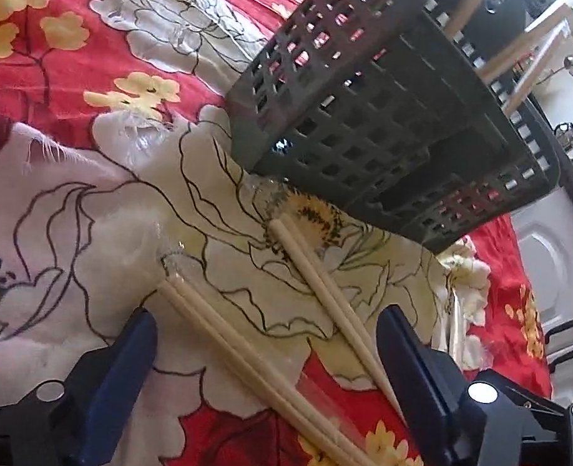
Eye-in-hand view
Prompt: Tell me the distance from the viewpoint to the spot at x=160, y=106. Give it in mm. Roughly is fine.
Response: Maybe 150 mm.

Prompt: Does the spot at x=34, y=267 or the spot at x=129, y=196 sit farther from the camera?
Response: I'd go with the spot at x=129, y=196.

Prompt: What distance separates the spot at x=297, y=14 from the camera, in mm? Roughly is fine.
Response: 162 mm, roughly.

Prompt: I'd like to know which is nearer the camera: the spot at x=275, y=345 or the spot at x=2, y=236.
Response: The spot at x=2, y=236, I think.

Prompt: How far back from the lens is the spot at x=239, y=187, in mm? Roughly is fine.
Response: Roughly 154 mm.

